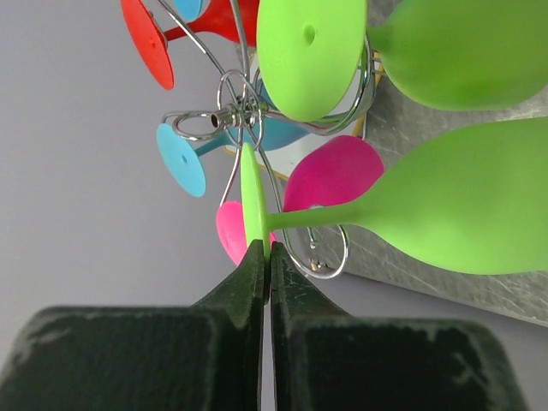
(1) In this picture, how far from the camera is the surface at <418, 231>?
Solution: 15.2 cm.
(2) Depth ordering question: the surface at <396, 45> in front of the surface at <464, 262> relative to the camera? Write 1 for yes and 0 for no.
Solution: 0
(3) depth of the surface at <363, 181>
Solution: 33.0 cm.
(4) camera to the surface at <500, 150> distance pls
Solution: 14.5 cm.
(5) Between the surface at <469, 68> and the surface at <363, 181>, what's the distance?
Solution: 17.0 cm.
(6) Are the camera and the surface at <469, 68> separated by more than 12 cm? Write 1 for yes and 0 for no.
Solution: 1
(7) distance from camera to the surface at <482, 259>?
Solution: 14.7 cm.
